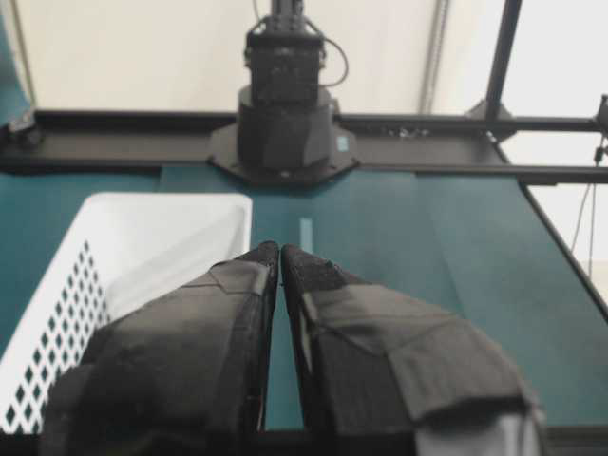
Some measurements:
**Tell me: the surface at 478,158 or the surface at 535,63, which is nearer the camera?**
the surface at 478,158

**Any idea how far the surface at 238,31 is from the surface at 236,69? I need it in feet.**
0.3 feet

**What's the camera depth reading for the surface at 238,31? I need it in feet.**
4.7 feet

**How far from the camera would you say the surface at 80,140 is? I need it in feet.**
3.1 feet

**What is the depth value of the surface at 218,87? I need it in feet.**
4.9 feet

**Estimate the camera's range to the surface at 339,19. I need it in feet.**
4.7 feet

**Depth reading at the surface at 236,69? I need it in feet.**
4.8 feet

